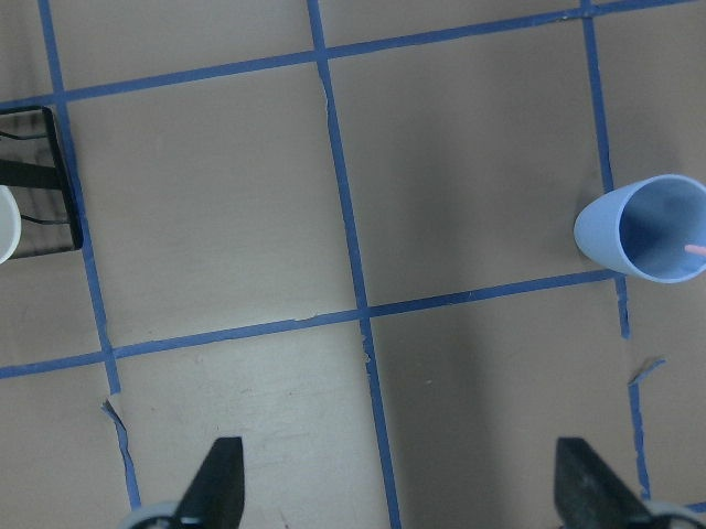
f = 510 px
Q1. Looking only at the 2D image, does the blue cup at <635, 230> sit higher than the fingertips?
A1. Yes

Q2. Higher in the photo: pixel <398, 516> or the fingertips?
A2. The fingertips

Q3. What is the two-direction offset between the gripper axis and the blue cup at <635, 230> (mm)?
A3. Right: 243 millimeters and up: 55 millimeters

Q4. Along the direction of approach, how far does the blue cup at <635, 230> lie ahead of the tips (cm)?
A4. Approx. 32.1 centimeters

